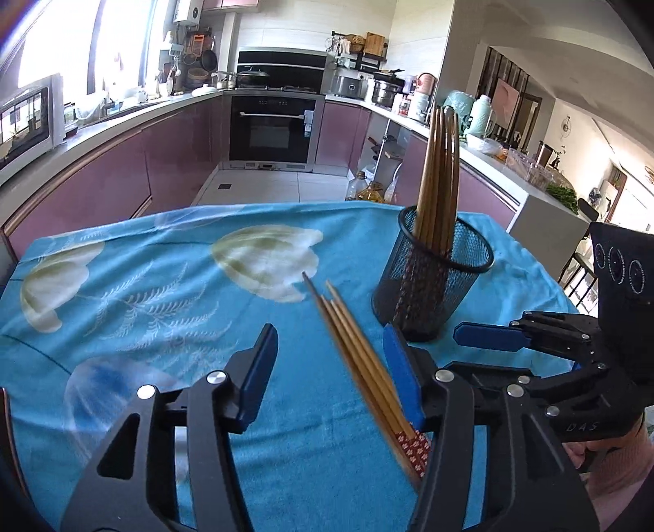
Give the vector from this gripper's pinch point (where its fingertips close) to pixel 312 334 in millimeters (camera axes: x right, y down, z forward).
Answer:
(-15, 26, 81)

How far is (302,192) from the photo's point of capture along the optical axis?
2020mm

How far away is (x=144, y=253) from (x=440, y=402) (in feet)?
1.010

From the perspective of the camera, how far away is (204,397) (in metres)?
0.064

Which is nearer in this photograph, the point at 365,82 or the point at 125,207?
the point at 125,207

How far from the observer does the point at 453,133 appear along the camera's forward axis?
0.201m

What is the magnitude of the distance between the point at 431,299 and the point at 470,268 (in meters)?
0.044

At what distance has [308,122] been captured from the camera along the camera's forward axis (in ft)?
6.587

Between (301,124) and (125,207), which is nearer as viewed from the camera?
(125,207)

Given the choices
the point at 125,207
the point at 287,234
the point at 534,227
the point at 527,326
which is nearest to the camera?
the point at 527,326

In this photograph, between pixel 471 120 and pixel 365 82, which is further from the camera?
pixel 365 82

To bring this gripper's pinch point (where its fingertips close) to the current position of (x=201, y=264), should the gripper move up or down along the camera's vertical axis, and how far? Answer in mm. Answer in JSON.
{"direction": "up", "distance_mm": 35}

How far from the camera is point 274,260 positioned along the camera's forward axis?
272 millimetres

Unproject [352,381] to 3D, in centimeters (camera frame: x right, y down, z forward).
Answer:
(1.8, 9.2, 18.4)

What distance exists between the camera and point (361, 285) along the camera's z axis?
0.878 feet

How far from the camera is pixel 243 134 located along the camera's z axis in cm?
199.4

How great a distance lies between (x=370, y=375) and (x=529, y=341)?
0.423 feet

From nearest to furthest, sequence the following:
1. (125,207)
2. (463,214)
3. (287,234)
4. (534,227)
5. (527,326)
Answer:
(527,326)
(287,234)
(463,214)
(534,227)
(125,207)

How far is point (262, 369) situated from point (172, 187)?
142.1 centimetres

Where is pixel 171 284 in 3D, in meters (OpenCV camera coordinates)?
(-0.160, 0.021, 0.218)

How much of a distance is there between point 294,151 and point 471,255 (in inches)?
90.67

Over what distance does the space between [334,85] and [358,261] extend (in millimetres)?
2543

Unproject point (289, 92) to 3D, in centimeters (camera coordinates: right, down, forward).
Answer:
(-35.3, -149.8, 180.7)

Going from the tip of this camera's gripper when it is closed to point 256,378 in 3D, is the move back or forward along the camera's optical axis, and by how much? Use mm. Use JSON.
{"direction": "back", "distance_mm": 46}

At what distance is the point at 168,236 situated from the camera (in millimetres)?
261

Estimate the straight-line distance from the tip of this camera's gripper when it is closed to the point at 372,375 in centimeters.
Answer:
8.5

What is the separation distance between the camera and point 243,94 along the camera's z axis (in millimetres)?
1739
